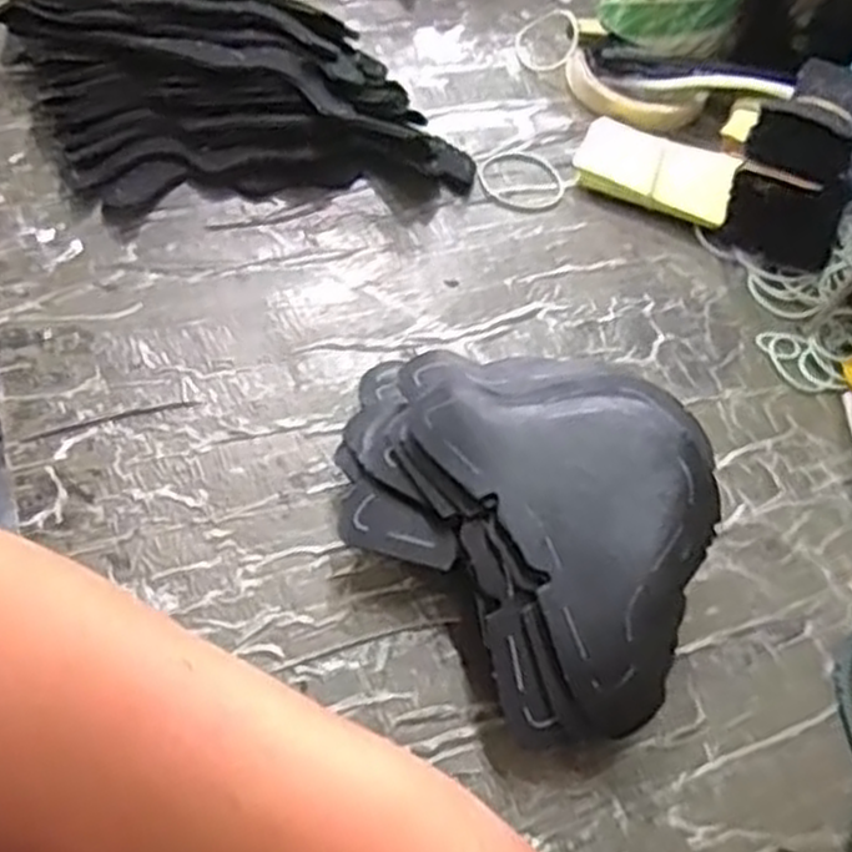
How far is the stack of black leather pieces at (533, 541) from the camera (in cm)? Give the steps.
Opposite edges: (535, 358), (535, 743)
Physical size: about 15.8 cm
Size in the image = 743 - 358 = 385 px
Focal length: about 990 px
Distance = focal length * physical size / size in the image = 990 * 15.8 / 385 = 40.6 cm
